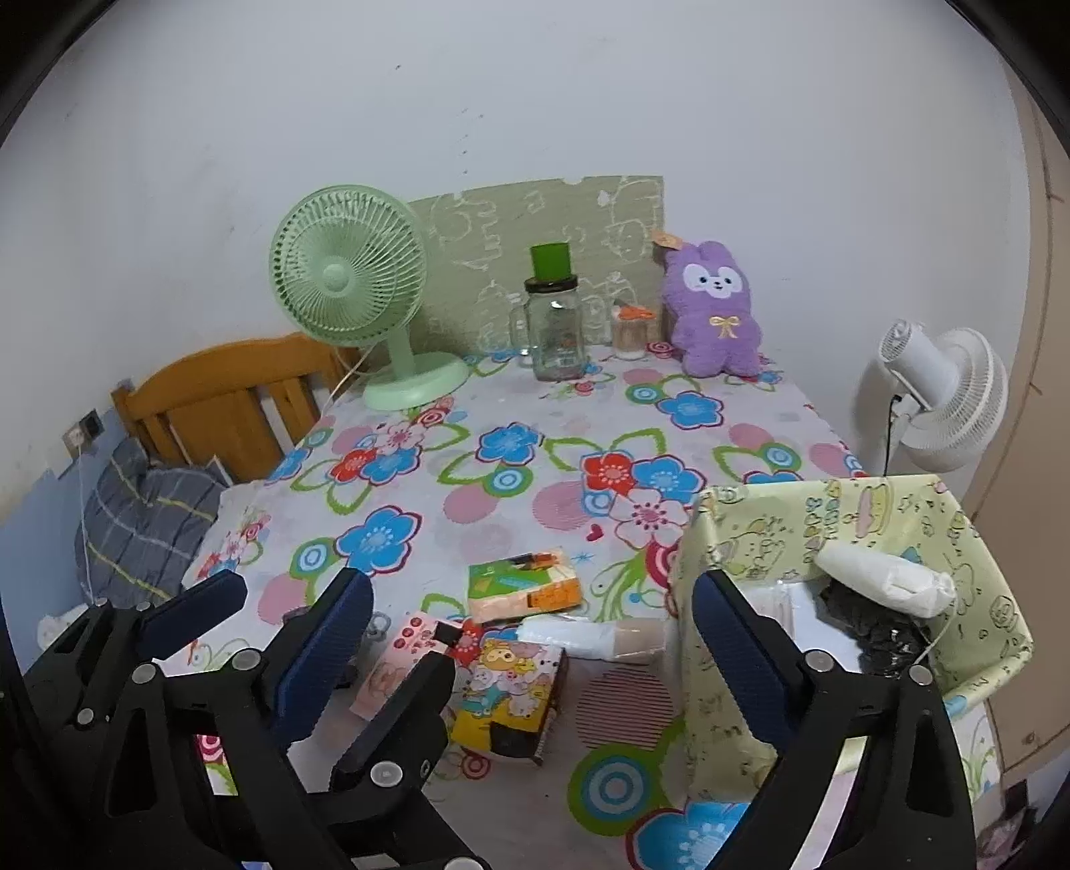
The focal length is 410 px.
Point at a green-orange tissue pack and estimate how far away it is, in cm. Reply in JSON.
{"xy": [525, 586], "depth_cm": 24.7}
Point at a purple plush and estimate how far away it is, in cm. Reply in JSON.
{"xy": [716, 312], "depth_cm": 49.5}
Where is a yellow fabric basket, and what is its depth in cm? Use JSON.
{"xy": [756, 556], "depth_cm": 22.2}
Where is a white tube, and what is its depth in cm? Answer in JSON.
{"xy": [592, 636], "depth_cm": 23.3}
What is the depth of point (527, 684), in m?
0.206
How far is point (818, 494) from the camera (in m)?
0.195
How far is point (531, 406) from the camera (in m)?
0.510
